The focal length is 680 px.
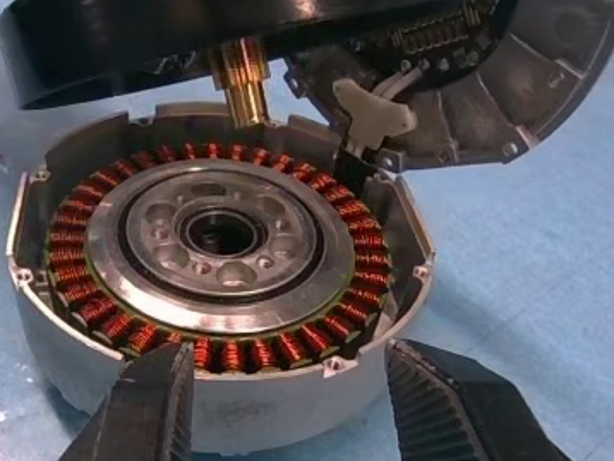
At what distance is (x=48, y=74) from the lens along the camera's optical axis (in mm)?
114

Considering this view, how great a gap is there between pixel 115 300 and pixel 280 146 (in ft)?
0.237

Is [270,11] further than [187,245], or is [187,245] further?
[187,245]

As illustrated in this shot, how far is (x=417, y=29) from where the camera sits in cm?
15.0

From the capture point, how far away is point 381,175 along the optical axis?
0.174 m

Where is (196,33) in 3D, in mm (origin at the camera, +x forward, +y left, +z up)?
(105, 17, 30)

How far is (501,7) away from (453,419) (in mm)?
84

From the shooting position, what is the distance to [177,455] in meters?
0.073

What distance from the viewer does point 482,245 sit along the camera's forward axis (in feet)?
0.689

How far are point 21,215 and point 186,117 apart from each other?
58 mm

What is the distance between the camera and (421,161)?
0.537 feet

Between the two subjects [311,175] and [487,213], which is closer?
[311,175]

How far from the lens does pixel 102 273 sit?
138 mm

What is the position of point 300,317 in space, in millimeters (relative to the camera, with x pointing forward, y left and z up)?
(138, 1, -18)

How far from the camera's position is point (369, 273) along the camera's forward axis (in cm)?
15.1

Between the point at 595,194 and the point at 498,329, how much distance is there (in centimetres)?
7.7

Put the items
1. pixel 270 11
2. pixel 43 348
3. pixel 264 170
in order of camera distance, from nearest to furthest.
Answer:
1. pixel 270 11
2. pixel 43 348
3. pixel 264 170

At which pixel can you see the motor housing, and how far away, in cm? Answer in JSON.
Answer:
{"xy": [220, 281], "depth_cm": 14.1}
